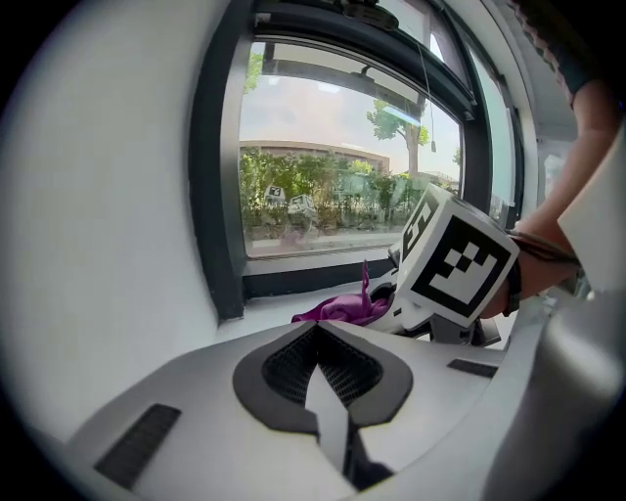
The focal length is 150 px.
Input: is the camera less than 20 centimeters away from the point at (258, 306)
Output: no
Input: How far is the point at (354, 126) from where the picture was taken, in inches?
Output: 12 inches
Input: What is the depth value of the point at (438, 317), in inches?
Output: 3 inches
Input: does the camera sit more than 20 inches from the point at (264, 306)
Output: no
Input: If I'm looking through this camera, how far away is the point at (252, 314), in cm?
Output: 23 centimeters
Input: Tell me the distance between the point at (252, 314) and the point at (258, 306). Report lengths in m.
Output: 0.02 meters
